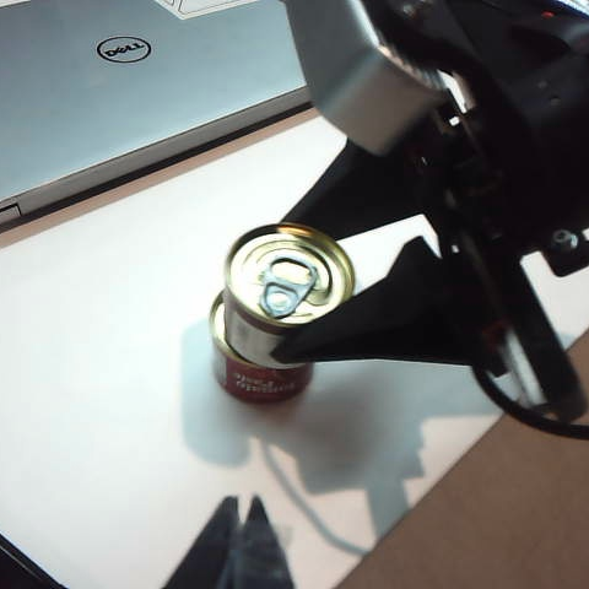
Q1. Move the end effector until it points at the silver laptop — how far in each direction, sideways and vertical?
[A] left: 164 mm and up: 13 mm
[B] right: 164 mm and up: 13 mm
A1. [A] left: 164 mm and up: 13 mm

Q2. Forward distance along the gripper's axis, fingertips to the silver laptop?
[A] 144 mm
[B] 317 mm
A2. [B] 317 mm

